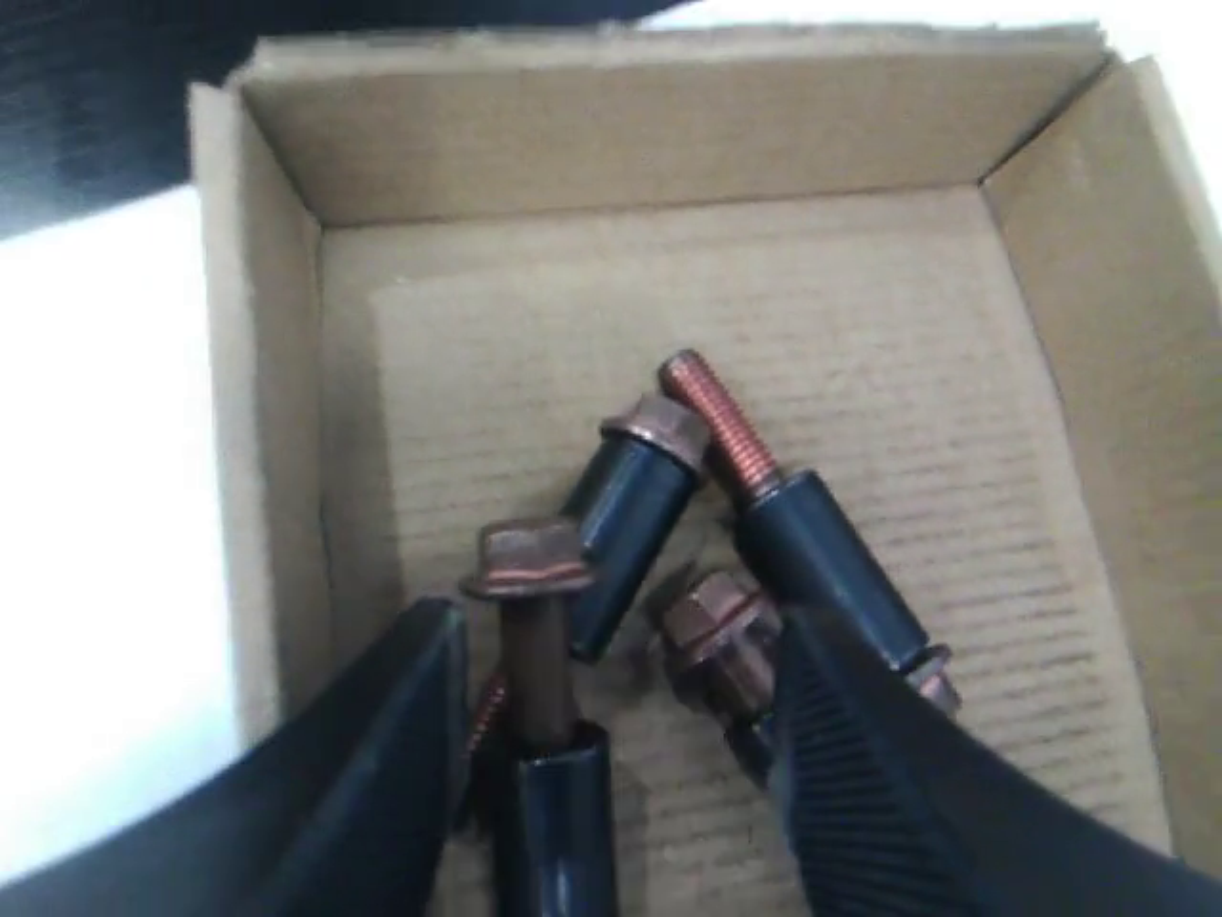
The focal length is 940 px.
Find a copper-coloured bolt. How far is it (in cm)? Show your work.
Location: (531, 564)
Opposite edges: (510, 727), (535, 520)
Apparent size = √((535 − 510)² + (727 − 520)²) = 209 px
Actual size ≈ 3.0 cm
Depth = focal length × actual size / apparent size = 940 × 3.0 / 209 = 13.5 cm
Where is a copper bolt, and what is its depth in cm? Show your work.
Location: (690, 381)
Opposite edges: (672, 358), (766, 492)
Apparent size = √((766 − 672)² + (492 − 358)²) = 164 px
Actual size ≈ 3.1 cm
Depth = focal length × actual size / apparent size = 940 × 3.1 / 164 = 17.8 cm
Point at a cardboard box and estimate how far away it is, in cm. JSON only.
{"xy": [936, 243], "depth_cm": 19.8}
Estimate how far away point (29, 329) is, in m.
0.162
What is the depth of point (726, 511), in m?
0.176
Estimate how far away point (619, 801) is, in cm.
15.7
